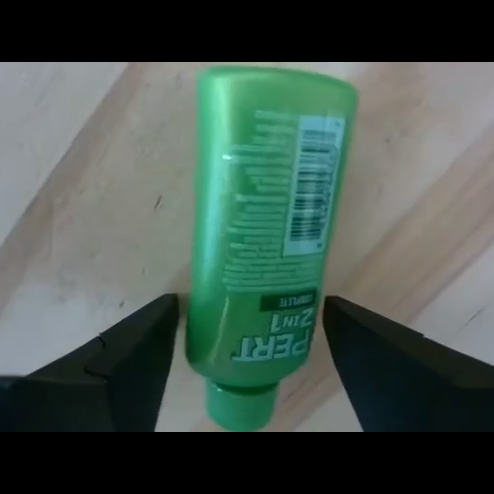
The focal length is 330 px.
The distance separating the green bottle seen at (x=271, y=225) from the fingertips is 4 centimetres.
